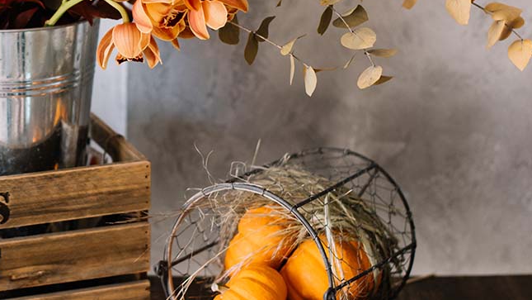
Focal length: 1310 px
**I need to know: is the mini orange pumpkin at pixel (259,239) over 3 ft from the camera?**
Yes.

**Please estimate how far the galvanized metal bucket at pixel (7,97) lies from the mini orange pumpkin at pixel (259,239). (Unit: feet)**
Around 0.9 ft.

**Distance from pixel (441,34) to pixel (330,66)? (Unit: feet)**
Around 0.4 ft.

